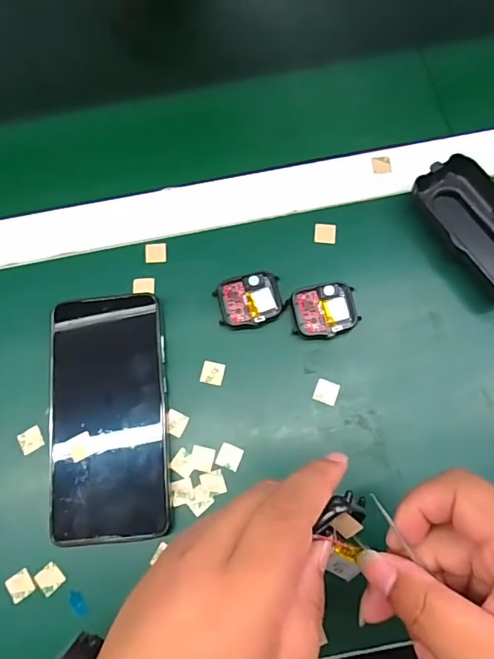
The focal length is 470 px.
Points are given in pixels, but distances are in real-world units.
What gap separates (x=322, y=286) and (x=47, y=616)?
0.925ft

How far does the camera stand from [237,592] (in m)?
0.17

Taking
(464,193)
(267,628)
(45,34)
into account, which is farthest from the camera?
(45,34)

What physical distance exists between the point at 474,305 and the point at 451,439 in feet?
0.33

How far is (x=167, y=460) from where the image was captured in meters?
0.32

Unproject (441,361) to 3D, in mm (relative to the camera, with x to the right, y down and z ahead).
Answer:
(138, 23, 331)

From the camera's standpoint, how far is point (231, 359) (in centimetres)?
33.5

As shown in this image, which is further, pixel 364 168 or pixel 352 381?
pixel 364 168

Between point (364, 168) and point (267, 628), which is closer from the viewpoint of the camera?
point (267, 628)

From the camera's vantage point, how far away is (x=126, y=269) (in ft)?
1.17

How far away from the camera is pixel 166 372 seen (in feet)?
1.10

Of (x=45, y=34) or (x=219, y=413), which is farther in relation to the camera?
(x=45, y=34)

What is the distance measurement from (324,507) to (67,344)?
0.715ft

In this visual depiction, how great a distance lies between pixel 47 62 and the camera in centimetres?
81.0

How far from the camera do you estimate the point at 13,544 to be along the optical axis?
0.31 metres

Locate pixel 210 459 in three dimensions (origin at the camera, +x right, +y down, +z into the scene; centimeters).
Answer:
(-2.5, 8.8, 31.9)

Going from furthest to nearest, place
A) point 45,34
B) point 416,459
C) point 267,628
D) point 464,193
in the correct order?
point 45,34, point 464,193, point 416,459, point 267,628

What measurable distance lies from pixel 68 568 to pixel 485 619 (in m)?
0.25

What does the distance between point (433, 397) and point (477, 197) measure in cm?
15.5

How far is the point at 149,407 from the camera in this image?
0.32 m

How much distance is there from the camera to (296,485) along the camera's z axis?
20.4cm

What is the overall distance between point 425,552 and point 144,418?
0.611 feet

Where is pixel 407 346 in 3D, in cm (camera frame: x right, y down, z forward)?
(11.5, 1.2, 33.4)
